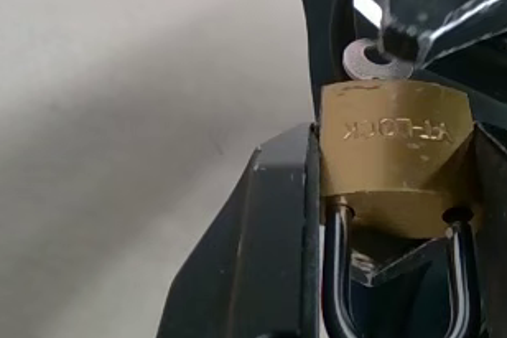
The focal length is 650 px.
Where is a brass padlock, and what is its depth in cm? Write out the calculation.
Pixel: (394, 136)
Opposite edges: (395, 79), (400, 236)
Apparent size = √((400 − 395)² + (236 − 79)²) = 157 px
Real size ≈ 2.3 cm
Depth = focal length × real size ÷ apparent size = 650 × 2.3 ÷ 157 = 9.5 cm
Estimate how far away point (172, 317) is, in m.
0.063
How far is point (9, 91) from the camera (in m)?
0.265
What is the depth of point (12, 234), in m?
0.224
